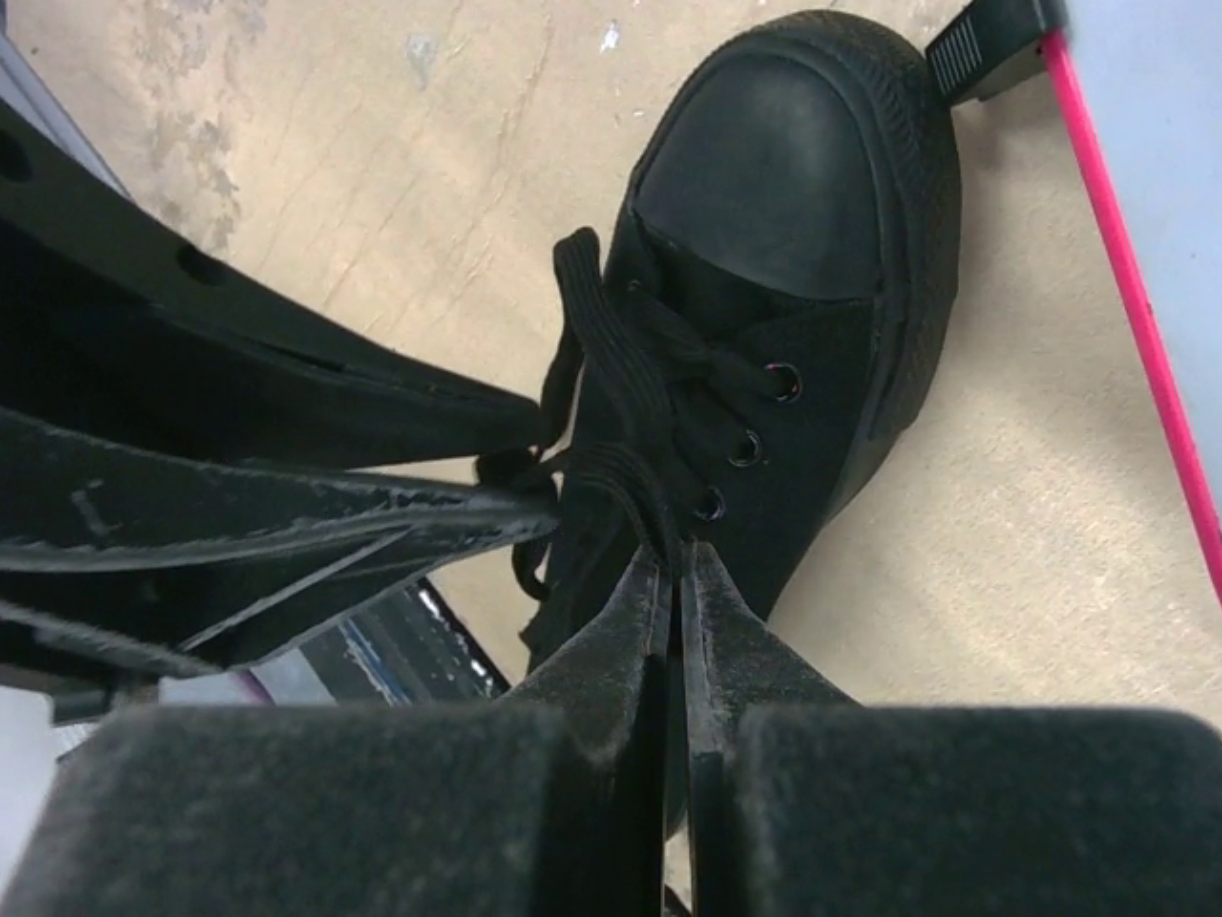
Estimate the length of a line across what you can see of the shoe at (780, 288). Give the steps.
Physical size ≈ 8.8 cm
Edges: (632, 172), (923, 399)
Size in the image = √((923 - 632)² + (399 - 172)²) = 369 px
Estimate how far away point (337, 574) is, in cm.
18.1
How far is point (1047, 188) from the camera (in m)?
0.177
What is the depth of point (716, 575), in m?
0.123
